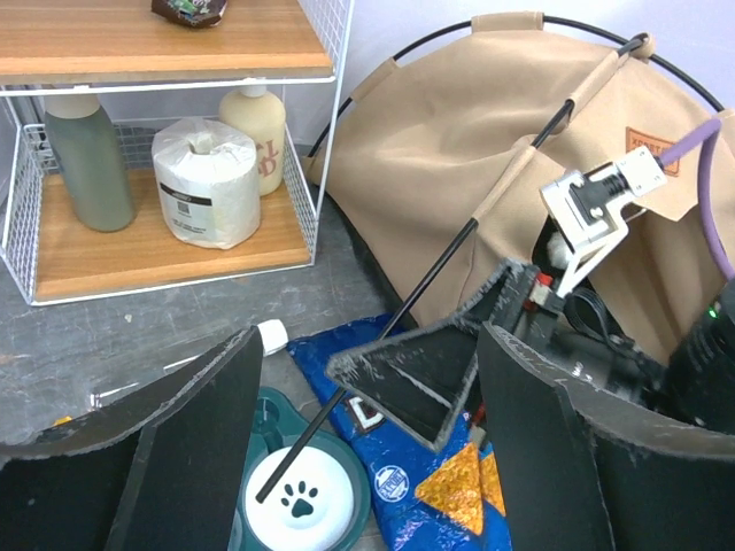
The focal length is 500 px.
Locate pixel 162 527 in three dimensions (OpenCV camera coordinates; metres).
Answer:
(-0.033, 0.040, 0.079)

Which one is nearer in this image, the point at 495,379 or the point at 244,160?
the point at 495,379

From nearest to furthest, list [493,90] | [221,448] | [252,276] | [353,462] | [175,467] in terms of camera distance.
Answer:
[175,467]
[221,448]
[353,462]
[493,90]
[252,276]

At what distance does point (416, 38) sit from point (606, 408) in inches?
26.03

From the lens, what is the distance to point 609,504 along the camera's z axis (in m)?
0.067

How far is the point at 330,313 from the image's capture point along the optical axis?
56.9 centimetres

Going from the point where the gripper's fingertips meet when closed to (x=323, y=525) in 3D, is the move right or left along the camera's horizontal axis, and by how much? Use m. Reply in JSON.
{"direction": "left", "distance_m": 0.038}

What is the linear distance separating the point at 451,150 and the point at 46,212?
465 mm

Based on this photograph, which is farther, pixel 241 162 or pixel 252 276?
pixel 252 276

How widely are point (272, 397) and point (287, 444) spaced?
0.044 meters

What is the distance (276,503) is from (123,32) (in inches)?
16.01

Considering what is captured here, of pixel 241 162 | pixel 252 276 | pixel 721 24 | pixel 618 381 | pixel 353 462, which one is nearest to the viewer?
pixel 618 381

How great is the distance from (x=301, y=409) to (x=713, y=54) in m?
0.748

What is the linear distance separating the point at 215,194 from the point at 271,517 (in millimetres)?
312

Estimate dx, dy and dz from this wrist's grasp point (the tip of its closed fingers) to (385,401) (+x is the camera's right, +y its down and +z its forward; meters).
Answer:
(0.009, 0.049, 0.119)

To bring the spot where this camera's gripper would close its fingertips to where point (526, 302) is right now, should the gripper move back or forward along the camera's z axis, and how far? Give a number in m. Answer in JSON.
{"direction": "forward", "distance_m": 0.087}

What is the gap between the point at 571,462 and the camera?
80 millimetres

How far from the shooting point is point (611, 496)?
6.7cm

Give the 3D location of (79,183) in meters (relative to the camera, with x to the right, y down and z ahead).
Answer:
(-0.297, -0.096, 0.515)

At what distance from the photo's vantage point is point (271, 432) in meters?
0.442

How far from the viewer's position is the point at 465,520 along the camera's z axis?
1.348 feet

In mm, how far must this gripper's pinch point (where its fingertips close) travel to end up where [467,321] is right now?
111

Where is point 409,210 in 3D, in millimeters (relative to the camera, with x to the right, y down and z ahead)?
(42, -66, 502)

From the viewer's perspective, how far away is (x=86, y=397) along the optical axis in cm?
46.3

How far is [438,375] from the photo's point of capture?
0.257 metres

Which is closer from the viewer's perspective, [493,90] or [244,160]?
[493,90]

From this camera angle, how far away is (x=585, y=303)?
10.01 inches
